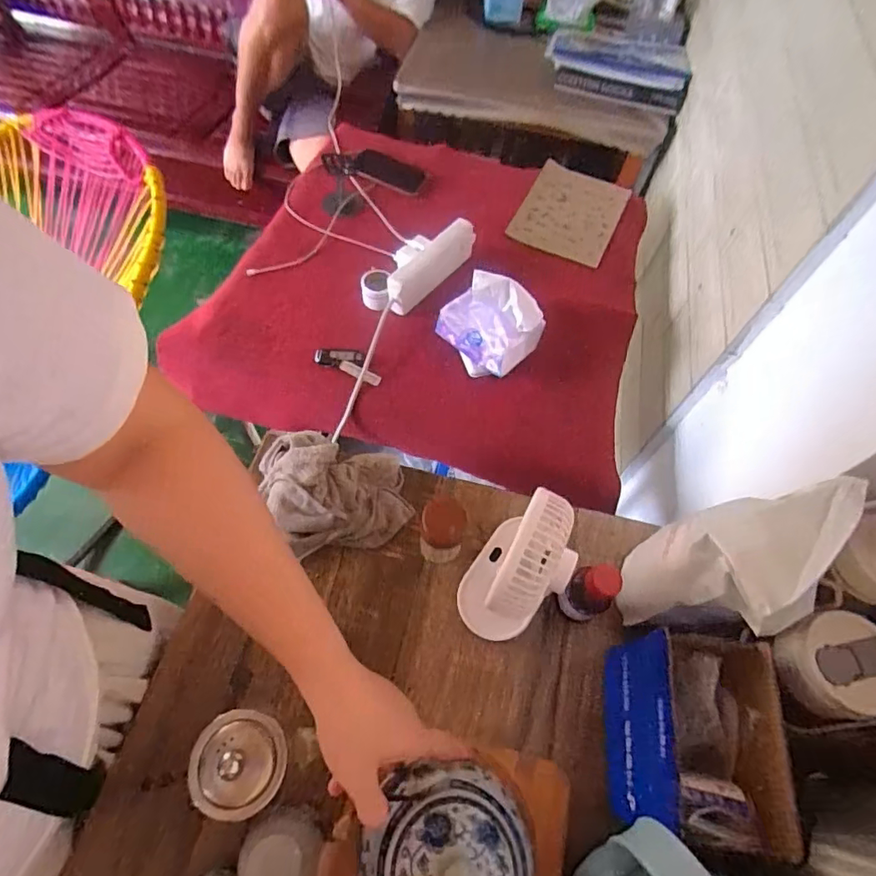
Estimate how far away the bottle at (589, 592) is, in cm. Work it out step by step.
Edge pixels: (557, 595), (617, 595)
True span ≈ 6.1 cm
Apparent span = 617 - 557 = 60 px
Focal length ≈ 530 px
Distance from the camera = focal length · true span / apparent span = 530 · 6.1 / 60 = 53.9 cm
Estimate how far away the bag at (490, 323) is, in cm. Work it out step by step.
Edge pixels: (532, 296), (463, 365)
True span ≈ 15.5 cm
Apparent span = √((532 - 463)² + (365 - 296)²) = 98 px
Distance from the camera = focal length · true span / apparent span = 530 · 15.5 / 98 = 83.8 cm
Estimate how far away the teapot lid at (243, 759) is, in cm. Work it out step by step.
Edge pixels: (239, 708), (238, 823)
True span ≈ 9.0 cm
Apparent span = √((239 - 238)² + (823 - 708)²) = 115 px
Distance from the camera = focal length · true span / apparent span = 530 · 9.0 / 115 = 41.5 cm
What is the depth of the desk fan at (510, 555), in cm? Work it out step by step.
Edge pixels: (574, 510), (463, 622)
True span ≈ 15.4 cm
Apparent span = √((574 - 463)² + (622 - 510)²) = 158 px
Distance from the camera = focal length · true span / apparent span = 530 · 15.4 / 158 = 51.7 cm
